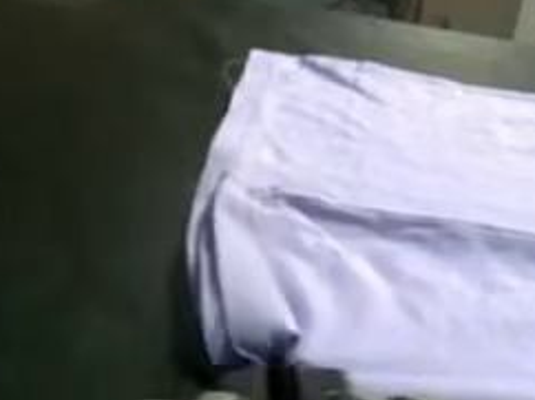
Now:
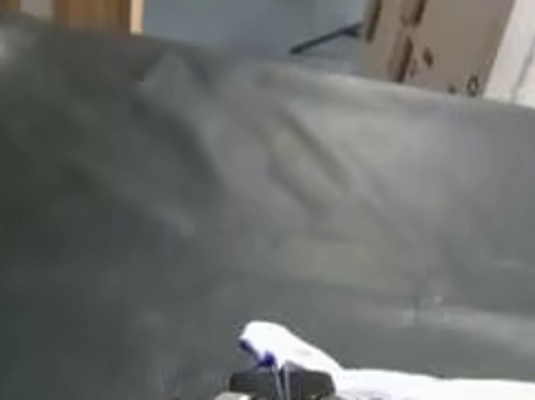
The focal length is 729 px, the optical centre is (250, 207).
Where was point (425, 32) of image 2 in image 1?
hidden
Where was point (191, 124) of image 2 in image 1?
[210, 31]
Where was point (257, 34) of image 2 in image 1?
hidden
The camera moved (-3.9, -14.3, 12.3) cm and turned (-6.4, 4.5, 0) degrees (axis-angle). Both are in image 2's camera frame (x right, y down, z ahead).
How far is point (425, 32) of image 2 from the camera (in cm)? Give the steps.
Same point in image 1: hidden, so can't triangulate
Estimated depth ≈ 139.3 cm
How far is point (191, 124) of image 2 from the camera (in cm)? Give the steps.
Same point in image 1: (210, 31)
Lens distortion: small
Without the rotation = (210, 31) rotated by (6.4, -4.5, 0) degrees = (150, -60)
Shift in y = -60 - 124 = -184 px
Pixels from centre = -60 - 207 = -267 px
Depth = (focal length · move down - pixels from centre · move ahead) / shift = (729 · (-14.3) - (-267) · 12.3) / (-184) = (-10424.7 - (-3284.1)) / (-184) = -7140.6 / (-184) = 38.8 cm
